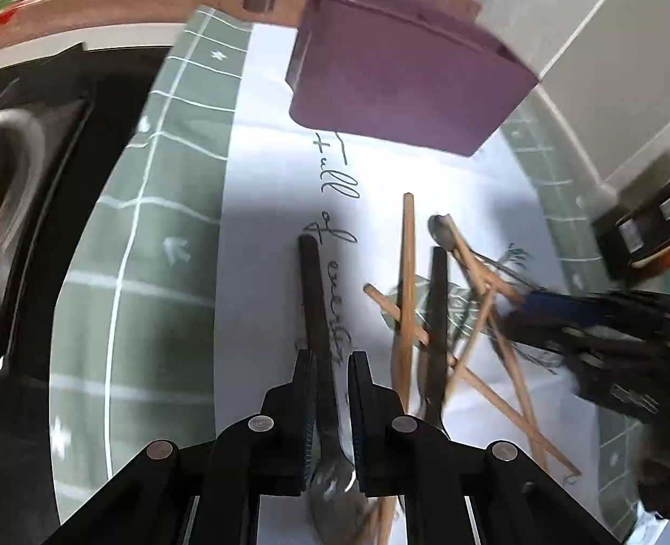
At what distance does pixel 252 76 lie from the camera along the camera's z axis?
0.234 meters

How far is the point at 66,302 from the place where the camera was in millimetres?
110

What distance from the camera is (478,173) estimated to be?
0.277 m

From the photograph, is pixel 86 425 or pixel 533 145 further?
pixel 533 145

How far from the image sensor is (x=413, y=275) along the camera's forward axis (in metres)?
0.198

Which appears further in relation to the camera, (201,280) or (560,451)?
(560,451)

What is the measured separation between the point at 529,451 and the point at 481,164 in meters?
0.253

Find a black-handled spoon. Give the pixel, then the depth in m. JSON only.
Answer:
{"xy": [315, 295], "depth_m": 0.174}

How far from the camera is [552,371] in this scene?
205 mm

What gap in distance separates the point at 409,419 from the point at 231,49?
1.012ft

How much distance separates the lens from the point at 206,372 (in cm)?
13.7

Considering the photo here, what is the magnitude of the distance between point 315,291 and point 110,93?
0.712 ft

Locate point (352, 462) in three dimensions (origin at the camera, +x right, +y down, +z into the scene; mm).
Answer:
(9, 90, 139)

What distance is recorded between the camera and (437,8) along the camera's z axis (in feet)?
0.668

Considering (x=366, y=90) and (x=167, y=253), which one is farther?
(x=366, y=90)

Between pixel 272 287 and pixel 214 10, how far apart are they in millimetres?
304

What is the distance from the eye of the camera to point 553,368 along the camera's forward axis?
20.6cm

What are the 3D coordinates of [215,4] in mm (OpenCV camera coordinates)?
(-124, -281, 244)
